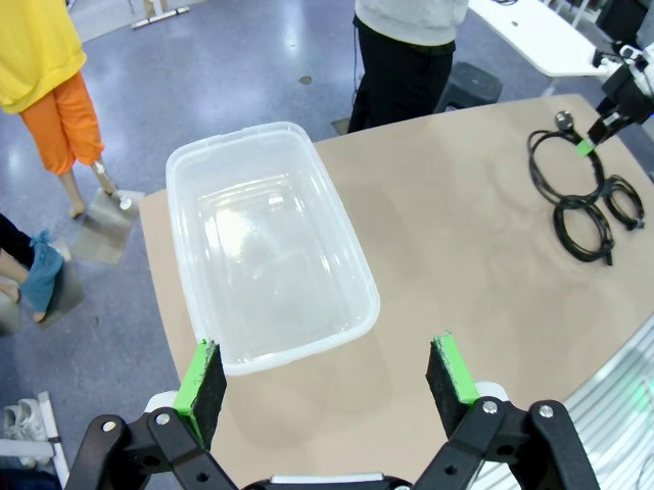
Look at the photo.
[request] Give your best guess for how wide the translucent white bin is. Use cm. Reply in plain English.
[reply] Probably around 21.3 cm.
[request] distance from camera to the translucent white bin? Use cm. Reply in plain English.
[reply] Around 53.3 cm.
